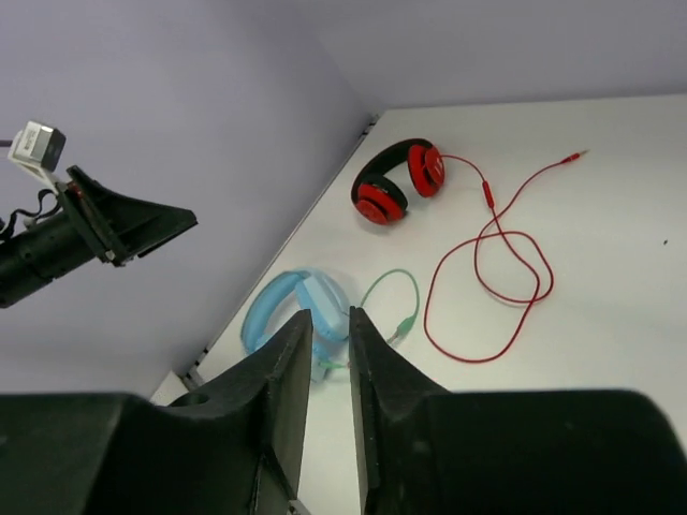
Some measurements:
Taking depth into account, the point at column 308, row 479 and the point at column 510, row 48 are 685 millimeters apart.
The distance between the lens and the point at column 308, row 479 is 542 millimeters.
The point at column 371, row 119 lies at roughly 1022 millimeters from the camera.
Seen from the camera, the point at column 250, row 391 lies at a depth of 77 millimeters.
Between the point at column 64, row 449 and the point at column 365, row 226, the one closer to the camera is the point at column 64, row 449.
